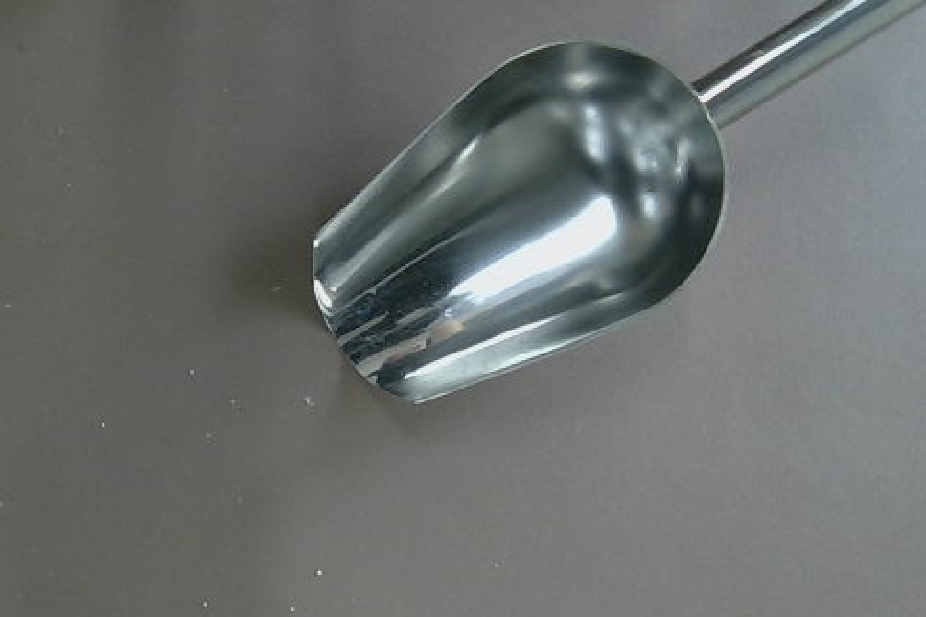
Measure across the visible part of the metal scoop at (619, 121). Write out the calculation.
True span ≈ 8.4 cm
Edge pixels: (551, 45), (716, 229)
Apparent span = √((716 − 551)² + (229 − 45)²) = 247 px
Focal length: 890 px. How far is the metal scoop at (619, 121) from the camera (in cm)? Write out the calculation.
Distance = focal length × true span / apparent span = 890 × 8.4 / 247 = 30.3 cm
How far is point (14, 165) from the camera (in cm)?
33.2
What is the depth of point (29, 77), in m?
0.33
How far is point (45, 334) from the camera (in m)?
0.33
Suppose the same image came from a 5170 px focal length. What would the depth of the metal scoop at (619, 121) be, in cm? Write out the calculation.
Distance = focal length × true span / apparent span = 5170 × 8.4 / 247 = 175.8 cm
